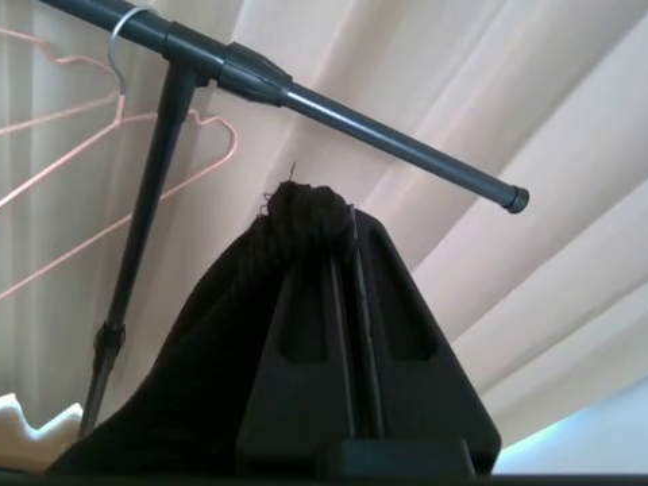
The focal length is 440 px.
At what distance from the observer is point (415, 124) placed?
535 mm

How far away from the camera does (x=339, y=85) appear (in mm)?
551

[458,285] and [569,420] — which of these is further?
[569,420]

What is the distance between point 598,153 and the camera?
57.0 centimetres

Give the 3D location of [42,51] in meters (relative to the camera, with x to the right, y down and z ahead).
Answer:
(-0.310, -0.210, 0.464)

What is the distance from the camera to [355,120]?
30.9 cm

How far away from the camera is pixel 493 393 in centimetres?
101.5

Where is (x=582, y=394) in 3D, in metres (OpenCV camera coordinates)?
(0.582, 0.343, 0.996)

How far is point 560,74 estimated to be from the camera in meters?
0.511

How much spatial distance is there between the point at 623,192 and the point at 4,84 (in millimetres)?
835

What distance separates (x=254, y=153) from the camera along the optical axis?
0.593m

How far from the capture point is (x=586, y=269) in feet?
2.355

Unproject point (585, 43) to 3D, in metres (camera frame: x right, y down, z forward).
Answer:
(0.288, -0.219, 0.487)

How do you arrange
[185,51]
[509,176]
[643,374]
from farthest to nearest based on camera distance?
[643,374] → [509,176] → [185,51]

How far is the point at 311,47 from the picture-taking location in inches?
20.29

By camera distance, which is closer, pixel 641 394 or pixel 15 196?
pixel 15 196

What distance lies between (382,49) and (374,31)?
2.2 centimetres

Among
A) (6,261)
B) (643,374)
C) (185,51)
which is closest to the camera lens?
(185,51)

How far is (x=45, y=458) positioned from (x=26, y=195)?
2.678 ft

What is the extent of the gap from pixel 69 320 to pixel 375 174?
0.681 m

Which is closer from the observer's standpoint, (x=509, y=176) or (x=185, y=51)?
(x=185, y=51)

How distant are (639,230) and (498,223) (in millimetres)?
207

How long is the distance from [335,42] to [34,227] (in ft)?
1.671
